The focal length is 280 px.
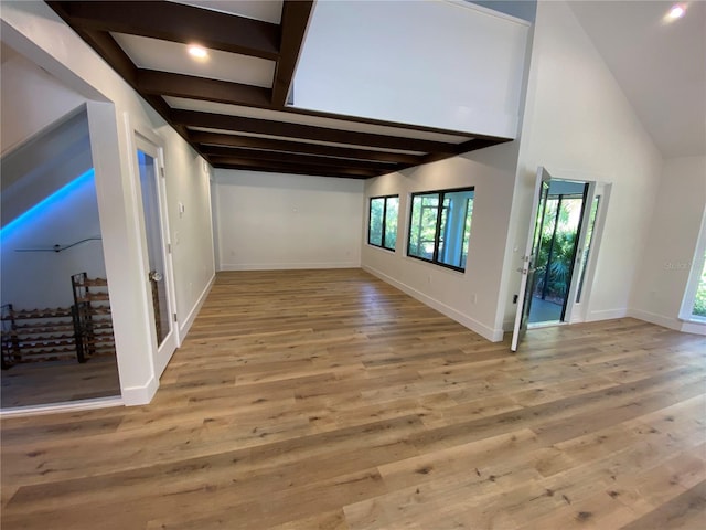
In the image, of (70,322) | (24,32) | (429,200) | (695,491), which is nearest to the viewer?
(24,32)

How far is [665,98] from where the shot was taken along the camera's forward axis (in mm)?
3373

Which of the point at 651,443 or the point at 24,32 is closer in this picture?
the point at 24,32

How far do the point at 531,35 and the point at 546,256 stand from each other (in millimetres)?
3716

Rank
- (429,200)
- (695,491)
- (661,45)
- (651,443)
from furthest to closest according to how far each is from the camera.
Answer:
(429,200) > (661,45) > (651,443) > (695,491)

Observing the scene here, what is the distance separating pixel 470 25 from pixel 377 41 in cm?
99

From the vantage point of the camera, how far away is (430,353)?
10.2 ft

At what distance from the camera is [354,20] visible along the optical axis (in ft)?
7.80

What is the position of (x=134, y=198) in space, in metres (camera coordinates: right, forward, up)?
(-1.58, 2.05, 0.48)

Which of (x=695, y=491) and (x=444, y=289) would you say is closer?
(x=695, y=491)

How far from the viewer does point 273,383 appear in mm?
2475

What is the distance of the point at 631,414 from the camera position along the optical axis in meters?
2.24

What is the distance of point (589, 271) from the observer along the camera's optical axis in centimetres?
411

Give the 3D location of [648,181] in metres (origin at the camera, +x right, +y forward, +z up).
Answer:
(4.24, 4.08, 1.20)

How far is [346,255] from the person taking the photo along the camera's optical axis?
766 cm

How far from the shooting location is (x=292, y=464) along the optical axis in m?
1.70

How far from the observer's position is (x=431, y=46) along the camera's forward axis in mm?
2633

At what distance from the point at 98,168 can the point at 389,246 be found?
16.5ft

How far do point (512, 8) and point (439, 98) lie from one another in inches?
61.6

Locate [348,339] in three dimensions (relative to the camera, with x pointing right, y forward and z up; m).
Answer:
(-0.06, 3.37, -0.88)

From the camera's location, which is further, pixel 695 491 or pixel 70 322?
pixel 70 322

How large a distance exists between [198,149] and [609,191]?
5.96 metres

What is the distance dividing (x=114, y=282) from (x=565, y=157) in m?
4.72
